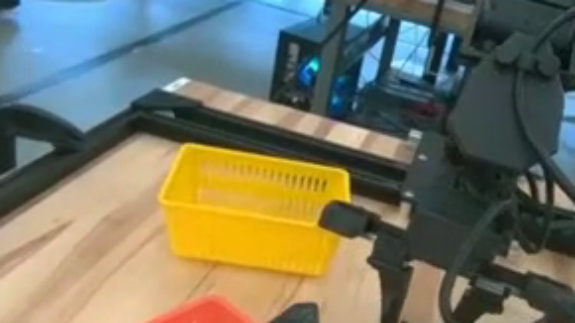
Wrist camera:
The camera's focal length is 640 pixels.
1. From this vantage point, how far off is pixel column 288, row 12?
457 cm, roughly.
2. camera to pixel column 488, row 218 distance pls
Approximately 36 cm.
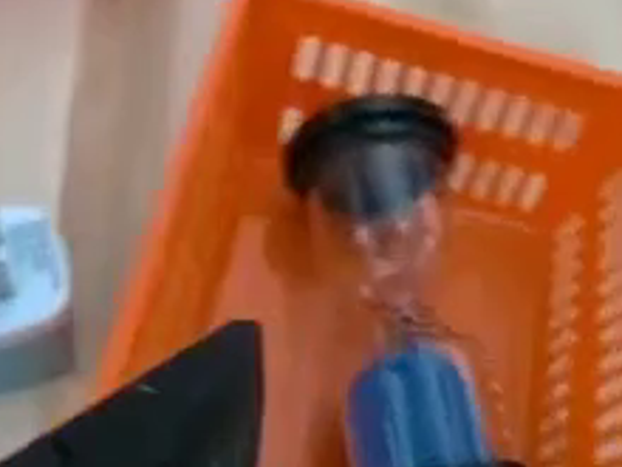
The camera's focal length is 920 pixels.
3. From this vantage point, how far off is pixel column 351, row 250?
23 cm, roughly.
4. camera to pixel column 131, row 9 distance pls
Approximately 28 cm.
